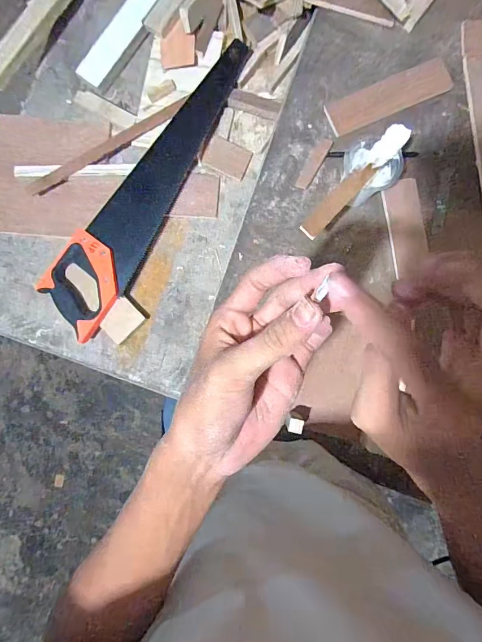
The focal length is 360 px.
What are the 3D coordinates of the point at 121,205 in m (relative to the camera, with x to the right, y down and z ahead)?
(-0.189, -0.183, 0.574)

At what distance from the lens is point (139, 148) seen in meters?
0.60

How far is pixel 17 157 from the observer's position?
1.963 ft

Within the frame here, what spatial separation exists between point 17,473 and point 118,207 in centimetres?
136.3

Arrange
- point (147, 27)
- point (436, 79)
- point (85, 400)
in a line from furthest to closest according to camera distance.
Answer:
point (85, 400) → point (147, 27) → point (436, 79)

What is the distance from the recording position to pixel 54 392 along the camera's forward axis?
1.41 metres

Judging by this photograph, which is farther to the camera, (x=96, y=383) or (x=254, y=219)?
(x=96, y=383)

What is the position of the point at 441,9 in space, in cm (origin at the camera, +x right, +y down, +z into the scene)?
(30.1, -47.0, 54.5)

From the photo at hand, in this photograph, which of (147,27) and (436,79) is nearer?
(436,79)

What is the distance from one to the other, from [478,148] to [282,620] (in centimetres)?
62.8

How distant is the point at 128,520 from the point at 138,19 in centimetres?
72.3

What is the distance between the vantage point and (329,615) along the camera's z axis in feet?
0.78

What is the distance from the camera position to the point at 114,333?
0.58 metres

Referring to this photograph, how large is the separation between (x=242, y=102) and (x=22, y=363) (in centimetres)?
129.3

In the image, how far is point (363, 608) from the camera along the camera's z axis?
241mm

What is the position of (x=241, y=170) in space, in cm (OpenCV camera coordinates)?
(0.0, -25.1, 60.3)

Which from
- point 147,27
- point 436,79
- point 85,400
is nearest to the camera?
point 436,79

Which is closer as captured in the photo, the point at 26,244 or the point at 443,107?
the point at 443,107

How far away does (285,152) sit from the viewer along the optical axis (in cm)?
54.8

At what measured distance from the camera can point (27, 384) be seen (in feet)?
4.67

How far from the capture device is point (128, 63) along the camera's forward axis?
0.60 m

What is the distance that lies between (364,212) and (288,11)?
0.36m
